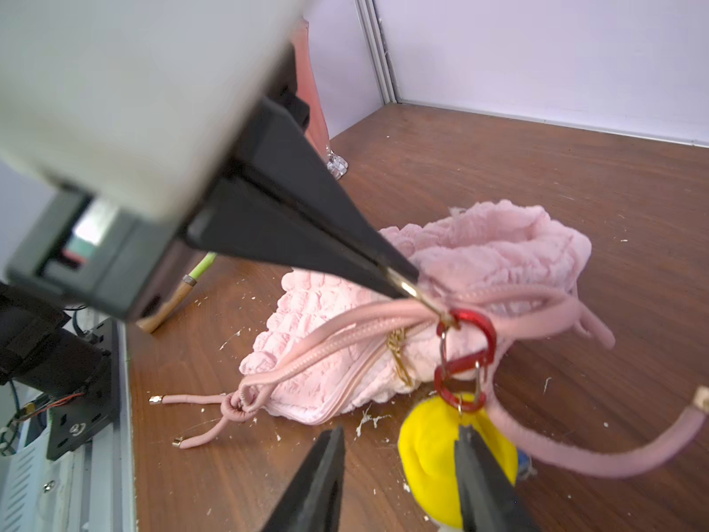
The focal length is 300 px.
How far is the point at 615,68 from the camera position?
0.384m

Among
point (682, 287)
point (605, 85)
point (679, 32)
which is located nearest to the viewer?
point (682, 287)

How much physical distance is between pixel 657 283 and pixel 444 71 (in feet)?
1.900

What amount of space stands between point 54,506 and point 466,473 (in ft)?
1.565

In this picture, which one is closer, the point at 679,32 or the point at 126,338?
the point at 679,32

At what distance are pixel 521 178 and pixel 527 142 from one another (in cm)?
10.3

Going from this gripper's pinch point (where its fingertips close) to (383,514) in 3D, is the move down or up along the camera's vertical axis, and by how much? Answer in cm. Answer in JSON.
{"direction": "down", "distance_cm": 12.4}

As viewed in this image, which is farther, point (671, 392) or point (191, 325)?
point (191, 325)

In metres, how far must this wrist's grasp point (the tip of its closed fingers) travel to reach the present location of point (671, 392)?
0.252

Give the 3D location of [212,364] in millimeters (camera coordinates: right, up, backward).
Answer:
(-176, -116, -398)

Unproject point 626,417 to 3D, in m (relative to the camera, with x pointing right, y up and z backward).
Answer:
(0.201, -0.105, -0.199)

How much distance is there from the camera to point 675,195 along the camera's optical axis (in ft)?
1.043

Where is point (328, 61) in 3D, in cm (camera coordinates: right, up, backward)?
(-5.9, 47.9, -76.1)

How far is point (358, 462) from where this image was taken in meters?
0.255

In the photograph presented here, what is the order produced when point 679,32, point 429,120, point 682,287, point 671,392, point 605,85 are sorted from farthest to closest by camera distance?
1. point 429,120
2. point 605,85
3. point 679,32
4. point 682,287
5. point 671,392

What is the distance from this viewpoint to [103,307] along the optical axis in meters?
0.098

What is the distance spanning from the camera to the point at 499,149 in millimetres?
513

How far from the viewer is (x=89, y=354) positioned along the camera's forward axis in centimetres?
44.5

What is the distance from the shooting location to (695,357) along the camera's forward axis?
0.672ft

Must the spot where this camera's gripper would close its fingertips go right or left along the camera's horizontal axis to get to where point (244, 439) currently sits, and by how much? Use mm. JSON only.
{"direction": "left", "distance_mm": 119}

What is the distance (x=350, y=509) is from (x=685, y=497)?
0.729 ft

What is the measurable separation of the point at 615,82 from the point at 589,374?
1.358 ft

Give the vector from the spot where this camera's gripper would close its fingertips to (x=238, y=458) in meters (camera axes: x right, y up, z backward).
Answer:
(-0.121, -0.124, -0.208)

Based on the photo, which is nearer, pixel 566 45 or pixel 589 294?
pixel 589 294

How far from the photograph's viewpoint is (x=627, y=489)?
174 mm

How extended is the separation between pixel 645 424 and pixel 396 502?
0.621ft

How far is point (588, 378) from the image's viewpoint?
226 mm
